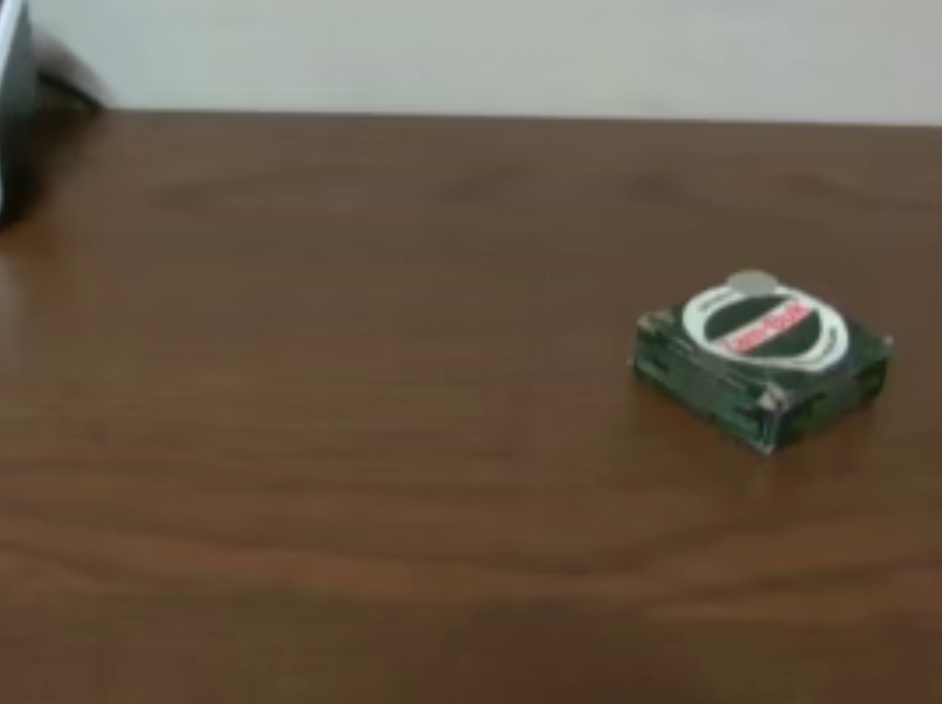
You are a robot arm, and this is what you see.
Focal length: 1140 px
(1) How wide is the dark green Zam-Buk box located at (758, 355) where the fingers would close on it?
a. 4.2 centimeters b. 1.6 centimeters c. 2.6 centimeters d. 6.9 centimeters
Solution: d
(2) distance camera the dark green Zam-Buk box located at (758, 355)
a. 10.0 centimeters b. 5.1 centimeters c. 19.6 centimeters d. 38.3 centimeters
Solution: d
